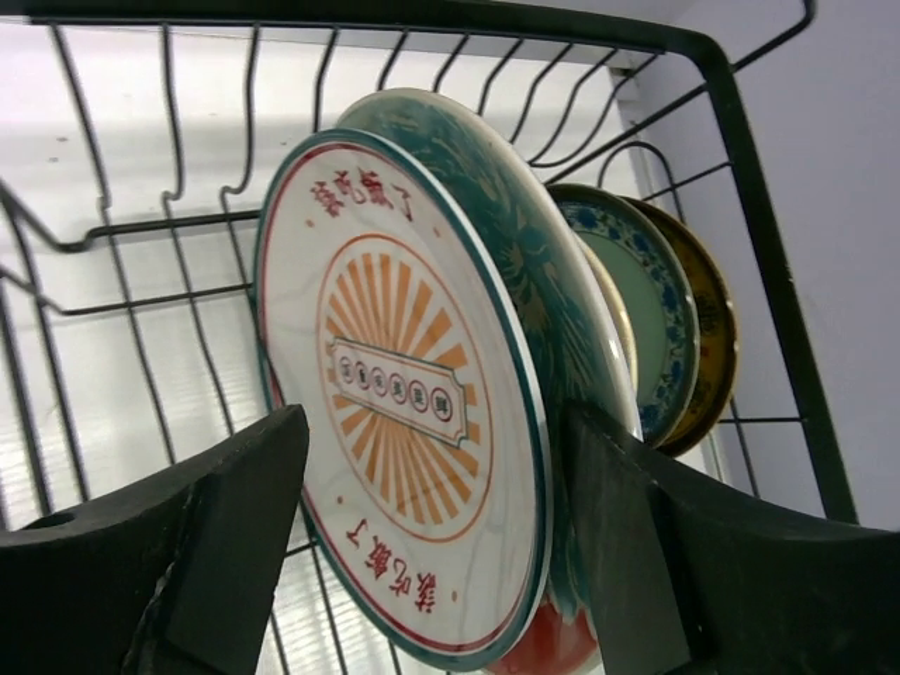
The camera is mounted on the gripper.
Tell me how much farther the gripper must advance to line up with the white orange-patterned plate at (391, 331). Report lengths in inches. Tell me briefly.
About 1.8 in, forward only.

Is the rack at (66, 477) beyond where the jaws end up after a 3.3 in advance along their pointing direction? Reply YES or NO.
NO

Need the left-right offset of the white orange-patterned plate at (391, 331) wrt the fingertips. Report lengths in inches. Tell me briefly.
Estimate: 0.6 in left.

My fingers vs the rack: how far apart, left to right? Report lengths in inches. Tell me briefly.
Roughly 6.7 in left for the rack.

